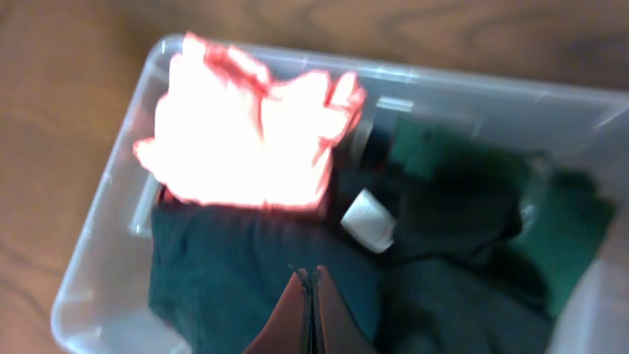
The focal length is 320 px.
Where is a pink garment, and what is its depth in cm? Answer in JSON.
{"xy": [250, 129], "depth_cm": 22.6}
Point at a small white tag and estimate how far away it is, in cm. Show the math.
Position in the image: (368, 221)
Edge pixels: (351, 204), (391, 244)
Span in pixels = √((391 − 351)² + (244 − 204)²) = 57 px
Real span ≈ 3.4 cm
Distance from the camera = focal length × real span ÷ span in pixels = 320 × 3.4 ÷ 57 = 19.1 cm
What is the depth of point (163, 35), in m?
0.47
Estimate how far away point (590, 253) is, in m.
0.19
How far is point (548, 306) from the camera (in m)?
0.19
